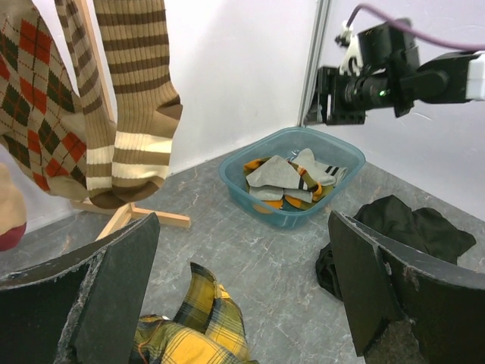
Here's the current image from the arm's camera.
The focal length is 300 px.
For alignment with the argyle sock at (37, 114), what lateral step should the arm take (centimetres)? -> 26.4 centimeters to the left
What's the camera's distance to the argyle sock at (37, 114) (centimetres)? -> 37.3 centimeters
